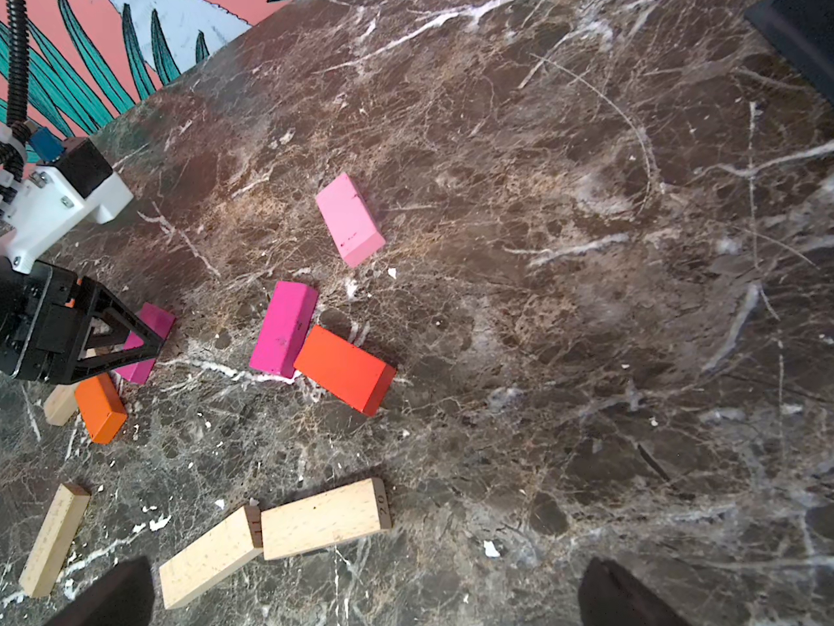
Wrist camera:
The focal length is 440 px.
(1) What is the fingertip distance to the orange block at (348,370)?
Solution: About 16.8 cm.
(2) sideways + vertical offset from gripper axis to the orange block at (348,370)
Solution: Left 1.0 cm and down 4.8 cm.
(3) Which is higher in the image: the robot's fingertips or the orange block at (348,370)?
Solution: The orange block at (348,370).
